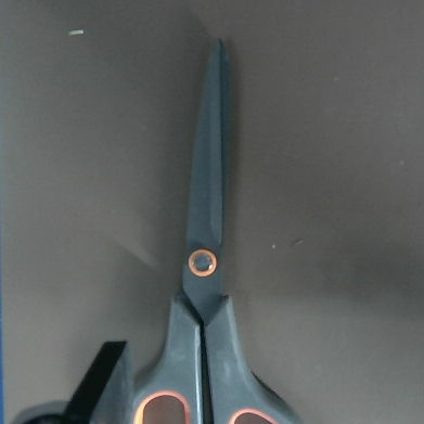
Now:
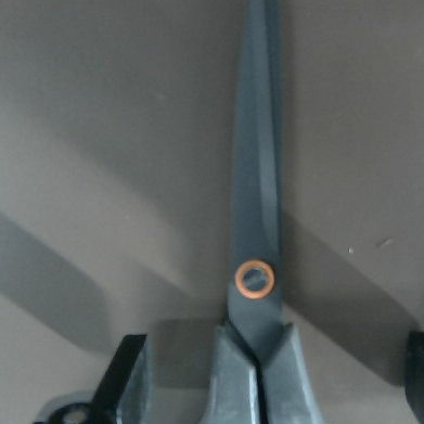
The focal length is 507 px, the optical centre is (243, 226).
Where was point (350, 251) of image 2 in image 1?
[273, 246]
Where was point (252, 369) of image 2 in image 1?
[197, 326]
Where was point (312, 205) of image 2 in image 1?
[248, 212]
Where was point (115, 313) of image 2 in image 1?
[100, 281]
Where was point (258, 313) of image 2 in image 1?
[204, 287]
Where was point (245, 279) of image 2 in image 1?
[195, 262]
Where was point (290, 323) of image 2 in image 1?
[226, 295]
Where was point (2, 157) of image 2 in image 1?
[23, 161]
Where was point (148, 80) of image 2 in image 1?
[134, 114]
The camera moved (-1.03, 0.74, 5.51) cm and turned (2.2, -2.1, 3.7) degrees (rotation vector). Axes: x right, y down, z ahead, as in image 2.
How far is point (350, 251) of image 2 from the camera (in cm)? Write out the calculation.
Match in image 1: (273, 246)
Lens distortion: small
Without the rotation = (273, 246) rotated by (-2.2, 2.1, -3.7) degrees = (294, 263)
Shift in x = 294 − 350 = -56 px
Pixels from centre = 294 − 243 = 51 px
Depth = (focal length × move right − pixels from centre × move ahead) ÷ shift = (507 × (-1.03) − 51 × 5.51) ÷ (-56) = (-522.21 − 281.01) ÷ (-56) = -803.22 ÷ (-56) = 14.3 cm
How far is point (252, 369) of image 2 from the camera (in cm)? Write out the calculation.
Match in image 1: (197, 326)
Lens distortion: small
Without the rotation = (197, 326) rotated by (-2.2, 2.1, -3.7) degrees = (223, 348)
Shift in x = 223 − 252 = -29 px
Pixels from centre = 223 − 243 = -20 px
Depth = (focal length × move right − pixels from centre × move ahead) ÷ shift = (507 × (-1.03) − (-20) × 5.51) ÷ (-29) = (-522.21 − (-110.2)) ÷ (-29) = -412.01 ÷ (-29) = 14.2 cm
